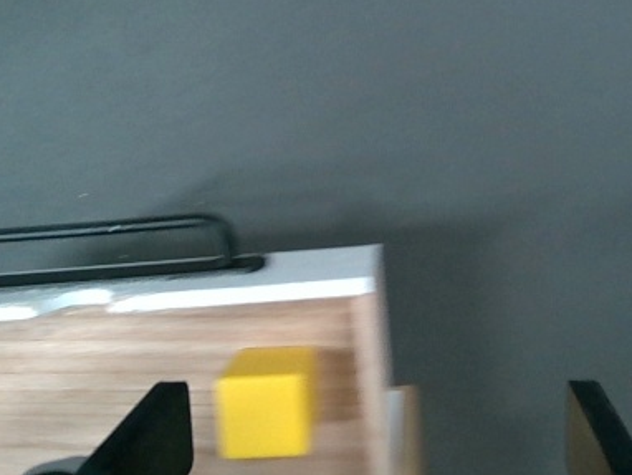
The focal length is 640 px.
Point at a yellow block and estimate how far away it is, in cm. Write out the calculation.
Pixel: (265, 391)
Opposite edges: (265, 348), (265, 457)
Apparent size = 457 - 348 = 109 px
True size: about 6.3 cm
Distance = focal length * true size / apparent size = 640 * 6.3 / 109 = 37.0 cm
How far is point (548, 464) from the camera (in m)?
0.552
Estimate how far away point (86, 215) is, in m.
0.508
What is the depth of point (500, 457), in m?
0.550
